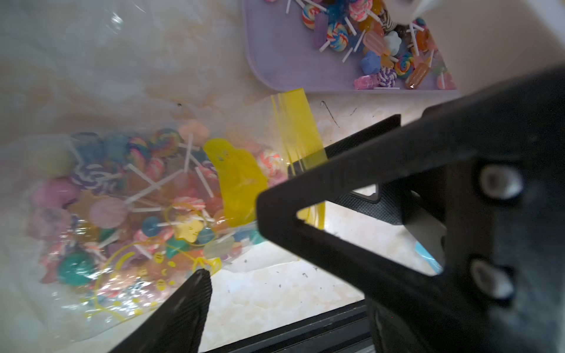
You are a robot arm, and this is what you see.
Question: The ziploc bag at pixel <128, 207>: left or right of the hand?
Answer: left

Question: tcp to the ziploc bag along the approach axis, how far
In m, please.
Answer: 0.063

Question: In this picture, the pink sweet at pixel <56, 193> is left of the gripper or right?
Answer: left

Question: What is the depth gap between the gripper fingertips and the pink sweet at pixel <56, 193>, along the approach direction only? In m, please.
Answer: 0.060

